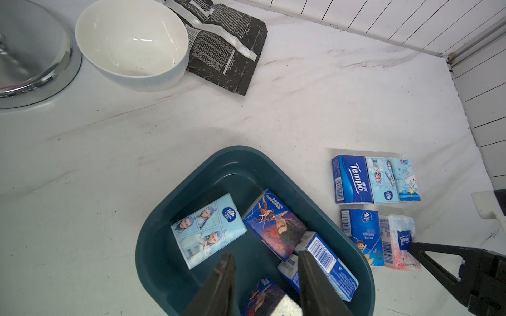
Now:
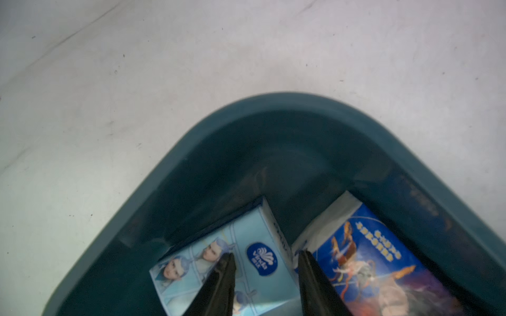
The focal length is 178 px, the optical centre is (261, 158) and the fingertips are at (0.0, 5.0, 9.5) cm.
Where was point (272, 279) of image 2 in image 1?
[233, 222]
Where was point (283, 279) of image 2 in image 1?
[238, 222]
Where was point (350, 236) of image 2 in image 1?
[265, 201]
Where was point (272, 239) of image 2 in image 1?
[234, 205]
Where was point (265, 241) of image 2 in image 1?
[231, 206]
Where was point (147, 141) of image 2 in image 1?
[163, 168]
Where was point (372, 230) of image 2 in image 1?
[272, 198]
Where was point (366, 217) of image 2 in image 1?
[270, 193]
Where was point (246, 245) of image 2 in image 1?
[222, 208]
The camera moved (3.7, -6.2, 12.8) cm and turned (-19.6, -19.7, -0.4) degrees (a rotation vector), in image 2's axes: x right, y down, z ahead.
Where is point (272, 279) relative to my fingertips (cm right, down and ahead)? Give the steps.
Same point in image 1: (233, 222)
Lens distortion: small
Corrected for the turn = (233, 222) rotated by (19.6, 19.7, 0.4) degrees = (295, 158)
Disparity in y = 158 - 279 = -121 px
Pixels from centre = 158 - 158 = 0 px
Depth = (focal length * move down - pixels from centre * move ahead) / disparity = (178 * (-6.2) - 0 * 12.8) / (-121) = (-1103.6 - 0) / (-121) = -1103.6 / (-121) = 9.1 cm
Right of the camera ~ 0.6 cm
Down from the camera ~ 5.8 cm
Offset = (right, down, depth) - fingertips = (0.6, 5.8, 9.1) - (0.0, 5.0, 9.5) = (0.6, 0.8, -0.4) cm
Would the fingertips close on that exact spot? yes
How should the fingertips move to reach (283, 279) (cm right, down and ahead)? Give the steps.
Same point in image 1: (238, 222)
Lens distortion: small
Corrected for the turn = (238, 222) rotated by (19.6, 19.7, 0.4) degrees = (300, 159)
Disparity in y = 159 - 279 = -120 px
Pixels from centre = 159 - 158 = 1 px
Depth = (focal length * move down - pixels from centre * move ahead) / disparity = (178 * (-6.2) - 1 * 12.8) / (-120) = (-1103.6 - 12.8) / (-120) = -1116.4 / (-120) = 9.3 cm
Right of the camera ~ 1.1 cm
Down from the camera ~ 5.9 cm
Offset = (right, down, depth) - fingertips = (1.1, 5.9, 9.3) - (0.0, 5.0, 9.5) = (1.1, 0.9, -0.2) cm
Would the fingertips close on that exact spot? yes
